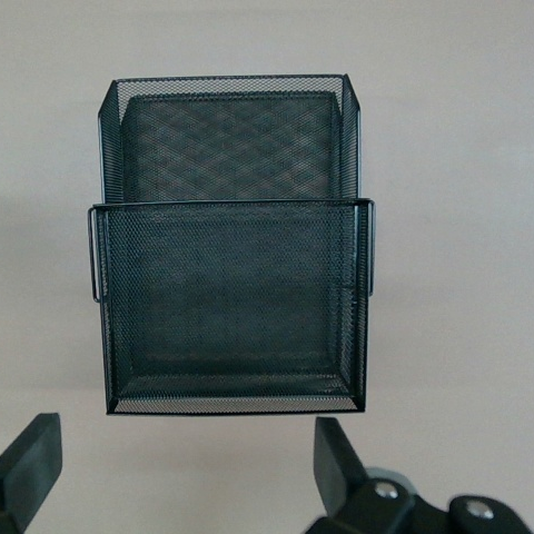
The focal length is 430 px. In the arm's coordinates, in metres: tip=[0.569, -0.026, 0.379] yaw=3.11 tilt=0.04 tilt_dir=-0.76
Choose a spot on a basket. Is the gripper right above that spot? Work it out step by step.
Basket: at (230, 230)
Going straight down, the gripper lands at: (216, 288)
Gap right in the image ≈ 0.018 m
Gap up in the image ≈ 0.073 m
Image right, in the arm's axes = (cos(yaw), sin(yaw)) = (cos(3.11), sin(3.11)) = (-1.000, 0.032)
Image up, in the arm's axes = (-sin(yaw), cos(yaw)) = (-0.032, -1.000)
Move = gap right × image right + gap up × image up = 0.018 × (-1.000, 0.032) + 0.073 × (-0.032, -1.000) = (-0.020, -0.072) m
Target = tip + move = (0.569, -0.026) + (-0.020, -0.072) = (0.549, -0.098) m
Length of the move = √((-0.020)² + (-0.072)²) = 0.075 m
Lined up (within 0.02 m)? 0.075 ≥ 0.02, so no
